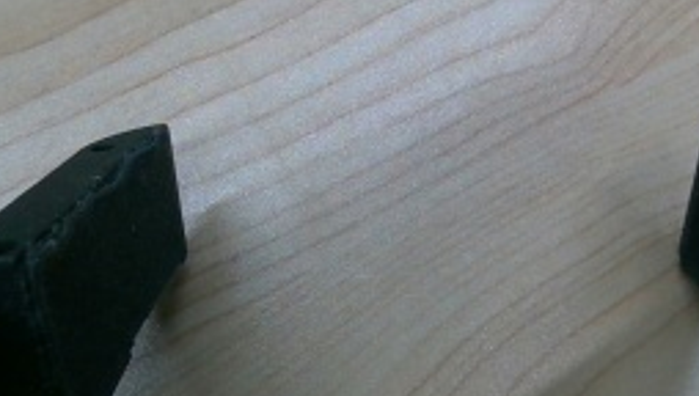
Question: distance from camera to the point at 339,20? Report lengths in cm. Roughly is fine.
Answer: 12 cm.

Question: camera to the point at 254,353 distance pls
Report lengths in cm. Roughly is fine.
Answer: 10 cm.

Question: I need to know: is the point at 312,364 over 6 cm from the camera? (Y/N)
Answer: Y.

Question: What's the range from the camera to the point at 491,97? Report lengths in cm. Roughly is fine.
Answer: 11 cm.

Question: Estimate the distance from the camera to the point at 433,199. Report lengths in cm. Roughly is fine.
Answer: 10 cm.

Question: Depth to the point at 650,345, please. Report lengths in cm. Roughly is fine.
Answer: 9 cm.

